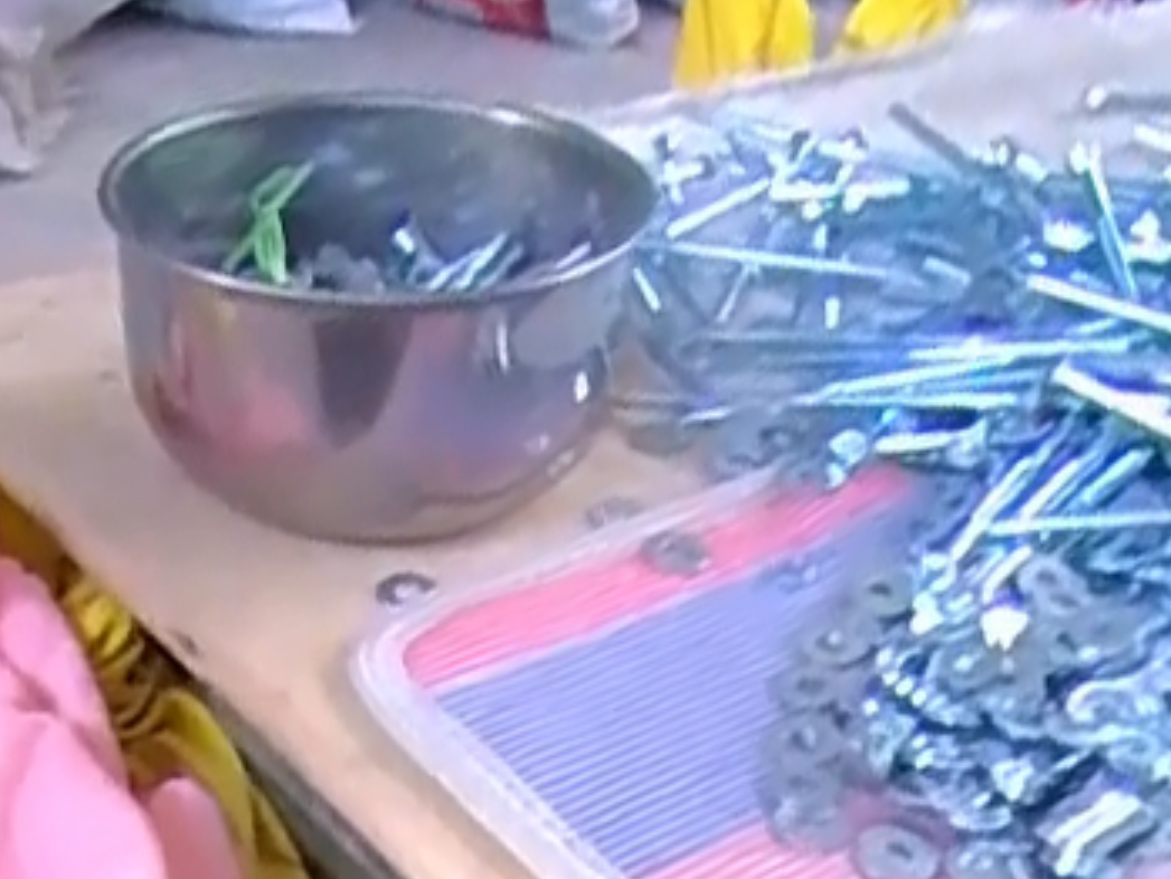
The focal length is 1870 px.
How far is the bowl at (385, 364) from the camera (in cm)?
62.8
